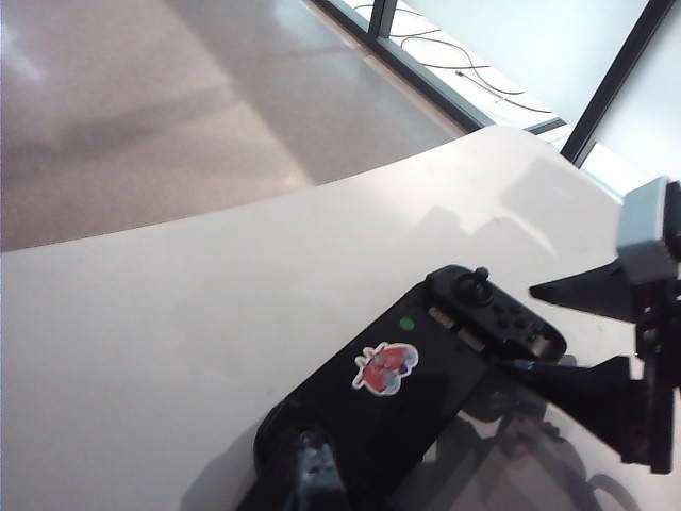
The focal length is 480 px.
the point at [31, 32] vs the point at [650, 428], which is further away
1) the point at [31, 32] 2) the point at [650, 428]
1)
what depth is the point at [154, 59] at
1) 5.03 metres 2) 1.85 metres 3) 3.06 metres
2)
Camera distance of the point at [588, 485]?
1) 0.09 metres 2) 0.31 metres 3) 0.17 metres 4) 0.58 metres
2)
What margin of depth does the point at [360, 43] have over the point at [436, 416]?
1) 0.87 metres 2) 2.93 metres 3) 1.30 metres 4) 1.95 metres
4)
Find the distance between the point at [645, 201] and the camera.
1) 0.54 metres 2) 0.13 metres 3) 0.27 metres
3)
